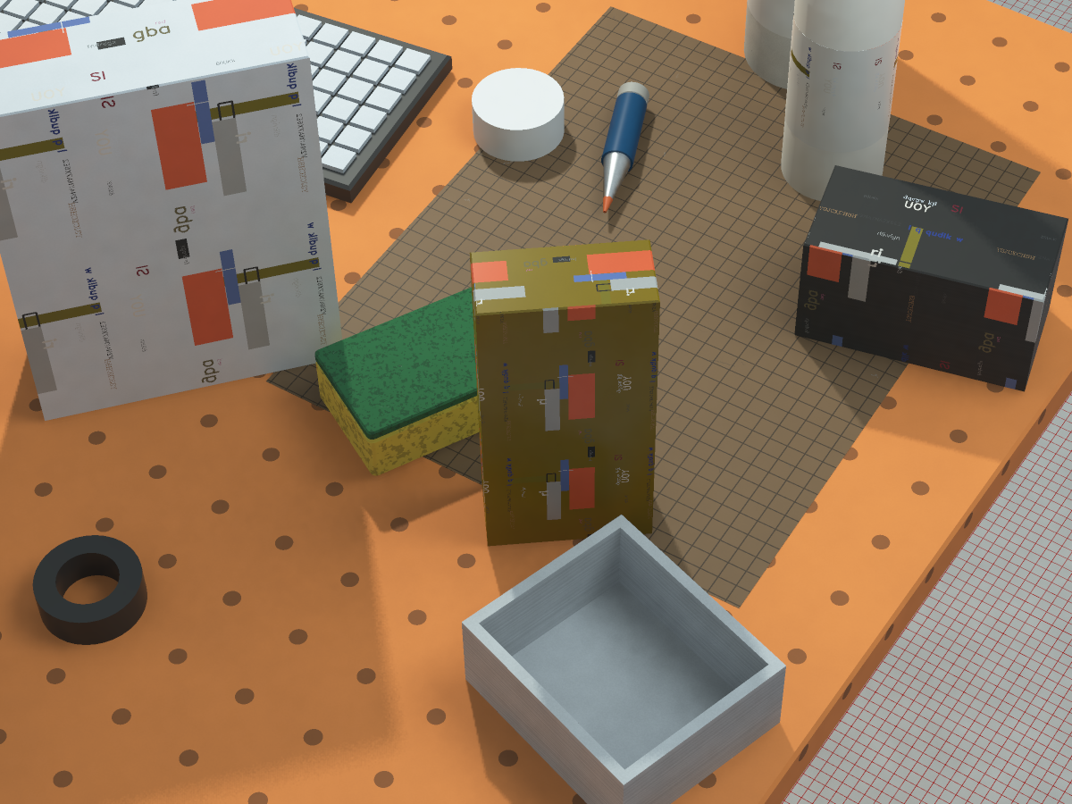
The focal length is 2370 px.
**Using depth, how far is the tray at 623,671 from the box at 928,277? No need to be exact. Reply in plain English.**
That's roughly 0.3m.

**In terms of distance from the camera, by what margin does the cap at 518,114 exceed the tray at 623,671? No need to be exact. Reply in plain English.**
Something like 0.2m.

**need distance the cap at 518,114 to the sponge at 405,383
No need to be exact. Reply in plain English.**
Best guess: 0.2m.

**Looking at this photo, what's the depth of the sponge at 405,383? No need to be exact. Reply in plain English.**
Roughly 1.2m from the viewpoint.

